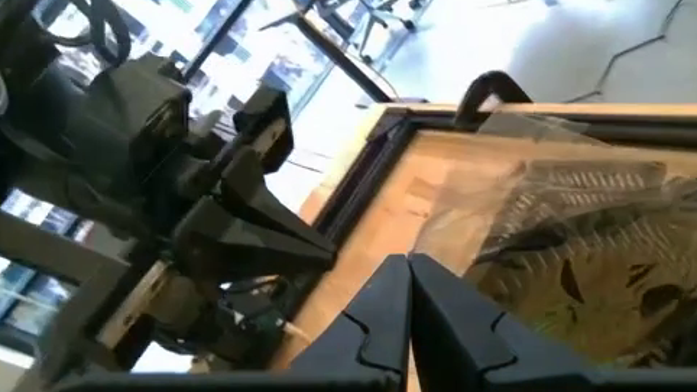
Pixel (x=556, y=23) — depth?
It's about 2006mm away.
What's the z-distance of pixel (x=365, y=149) from the camera?
Somewhere near 675mm.
distance camera pixel (x=557, y=303)
I'd estimate 316mm.
Which would the camera see as farther away: pixel (x=9, y=3) or pixel (x=399, y=161)?
Pixel (x=399, y=161), it's more distant.
If I'm looking through this camera, how far away is pixel (x=268, y=326)?
585mm from the camera.
Distance of pixel (x=593, y=373) relative to pixel (x=399, y=161)?
Approximately 594mm.
